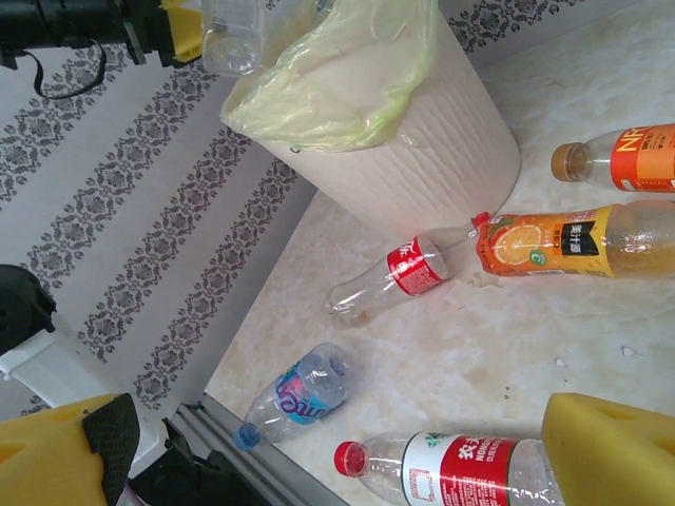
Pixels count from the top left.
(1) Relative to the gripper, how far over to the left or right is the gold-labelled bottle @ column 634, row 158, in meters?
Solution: 0.255 m right
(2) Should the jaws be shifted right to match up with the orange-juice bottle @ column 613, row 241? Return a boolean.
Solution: True
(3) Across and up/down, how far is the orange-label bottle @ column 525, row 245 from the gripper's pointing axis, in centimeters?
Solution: 17.5 cm right, then 8.4 cm down
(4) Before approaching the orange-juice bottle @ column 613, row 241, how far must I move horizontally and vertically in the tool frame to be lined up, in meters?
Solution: 0.218 m right, then 0.058 m down
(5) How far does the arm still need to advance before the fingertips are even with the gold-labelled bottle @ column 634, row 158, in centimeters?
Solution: 28.4 cm
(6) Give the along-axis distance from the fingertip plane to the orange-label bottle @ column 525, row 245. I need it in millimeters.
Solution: 280 mm
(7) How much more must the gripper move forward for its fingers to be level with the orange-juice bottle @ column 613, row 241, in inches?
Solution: 9.0 in
